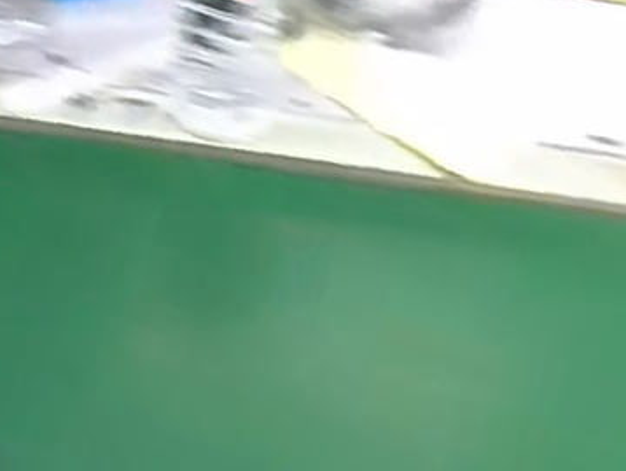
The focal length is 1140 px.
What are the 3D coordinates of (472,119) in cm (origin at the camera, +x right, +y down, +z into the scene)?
(10.6, -7.7, 76.3)

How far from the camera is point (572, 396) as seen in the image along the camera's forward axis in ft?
2.80

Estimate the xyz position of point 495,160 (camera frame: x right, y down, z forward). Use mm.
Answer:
(116, -48, 731)

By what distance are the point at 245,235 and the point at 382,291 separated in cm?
11.3

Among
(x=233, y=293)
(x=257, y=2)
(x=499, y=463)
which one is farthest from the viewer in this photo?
(x=499, y=463)

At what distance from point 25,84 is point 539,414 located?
1.425 ft

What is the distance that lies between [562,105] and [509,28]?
0.08m

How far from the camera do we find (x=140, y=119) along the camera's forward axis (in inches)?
28.44

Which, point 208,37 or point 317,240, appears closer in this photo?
point 208,37

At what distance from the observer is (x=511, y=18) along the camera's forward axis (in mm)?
845

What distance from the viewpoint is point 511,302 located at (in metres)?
0.84

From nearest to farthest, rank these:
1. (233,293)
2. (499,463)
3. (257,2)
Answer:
1. (257,2)
2. (233,293)
3. (499,463)

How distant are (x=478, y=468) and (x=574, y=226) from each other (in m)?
0.19

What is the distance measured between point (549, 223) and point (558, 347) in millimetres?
90

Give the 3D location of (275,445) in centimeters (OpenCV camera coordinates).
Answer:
(-2.6, 13.8, 76.7)

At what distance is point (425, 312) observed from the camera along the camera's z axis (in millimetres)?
822

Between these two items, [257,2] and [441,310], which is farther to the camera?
[441,310]

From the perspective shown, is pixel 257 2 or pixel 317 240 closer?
pixel 257 2

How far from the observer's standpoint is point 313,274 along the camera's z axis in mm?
787

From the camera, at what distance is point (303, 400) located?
2.562ft

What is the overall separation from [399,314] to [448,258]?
55mm

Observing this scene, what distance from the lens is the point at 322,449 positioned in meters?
0.78

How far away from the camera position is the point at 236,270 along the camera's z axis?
75.7 cm
